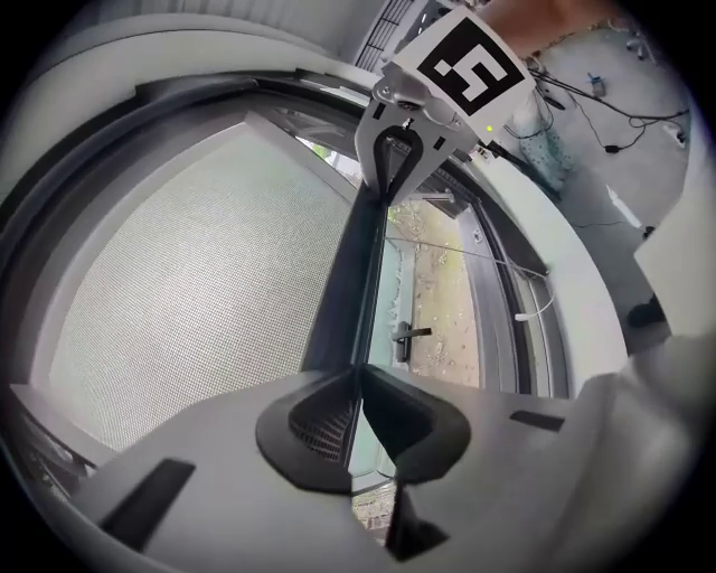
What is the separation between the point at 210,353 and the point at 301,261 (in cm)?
25.2

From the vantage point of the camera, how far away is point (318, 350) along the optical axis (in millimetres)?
108

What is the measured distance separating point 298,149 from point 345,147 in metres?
0.143

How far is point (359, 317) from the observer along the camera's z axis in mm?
126

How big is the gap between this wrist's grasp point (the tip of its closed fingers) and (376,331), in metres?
0.368

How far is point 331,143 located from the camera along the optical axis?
1.376 ft

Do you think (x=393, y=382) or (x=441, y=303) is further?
(x=441, y=303)

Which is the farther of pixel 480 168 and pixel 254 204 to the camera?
pixel 480 168

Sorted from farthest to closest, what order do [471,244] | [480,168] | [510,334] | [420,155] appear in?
[480,168]
[471,244]
[510,334]
[420,155]

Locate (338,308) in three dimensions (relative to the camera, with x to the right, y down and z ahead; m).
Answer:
(-0.013, 0.017, 0.121)

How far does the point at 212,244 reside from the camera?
247 millimetres

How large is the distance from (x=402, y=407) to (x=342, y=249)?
116 millimetres

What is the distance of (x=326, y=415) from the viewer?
0.242ft

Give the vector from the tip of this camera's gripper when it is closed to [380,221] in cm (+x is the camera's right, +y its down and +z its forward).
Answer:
(1.7, -11.8, 5.4)

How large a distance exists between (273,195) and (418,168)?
1.167ft

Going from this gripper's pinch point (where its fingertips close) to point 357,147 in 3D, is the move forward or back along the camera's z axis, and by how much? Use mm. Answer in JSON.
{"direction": "forward", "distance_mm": 35}

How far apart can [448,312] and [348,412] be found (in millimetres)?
1661

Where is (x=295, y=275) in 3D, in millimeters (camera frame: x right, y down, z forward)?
(-128, -19, 350)

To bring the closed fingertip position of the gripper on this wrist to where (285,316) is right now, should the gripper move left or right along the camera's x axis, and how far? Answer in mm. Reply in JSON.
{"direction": "left", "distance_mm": 144}

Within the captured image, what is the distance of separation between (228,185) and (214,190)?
0.122ft

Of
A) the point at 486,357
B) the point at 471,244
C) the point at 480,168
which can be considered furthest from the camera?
the point at 480,168

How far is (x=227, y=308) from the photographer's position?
244 millimetres

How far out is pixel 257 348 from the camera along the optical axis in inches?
10.24

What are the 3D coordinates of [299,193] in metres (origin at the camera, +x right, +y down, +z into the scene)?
(-0.156, -0.253, 0.421)

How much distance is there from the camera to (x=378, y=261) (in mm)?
147

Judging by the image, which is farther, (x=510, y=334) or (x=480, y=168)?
(x=480, y=168)

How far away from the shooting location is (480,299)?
36.9 cm
